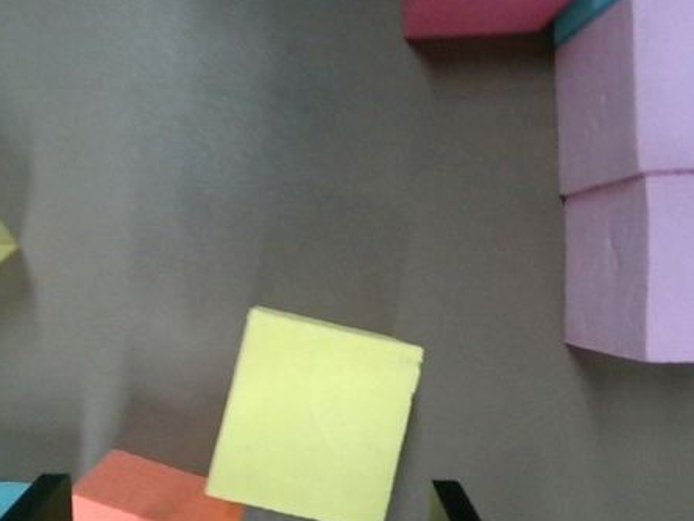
### Give me the width of the yellow block located at (x=320, y=400), please.
A. 36 mm
B. 59 mm
B

### What's the depth to the yellow block located at (x=320, y=400)?
A. 200 mm
B. 385 mm
A

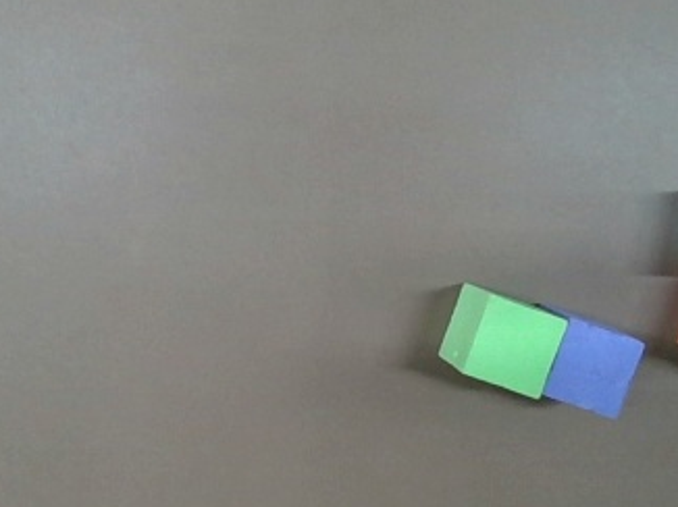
### Give me the width of the green cube, please.
A. 76 mm
B. 49 mm
C. 32 mm
A

### What's the depth to the green cube?
A. 566 mm
B. 1015 mm
A

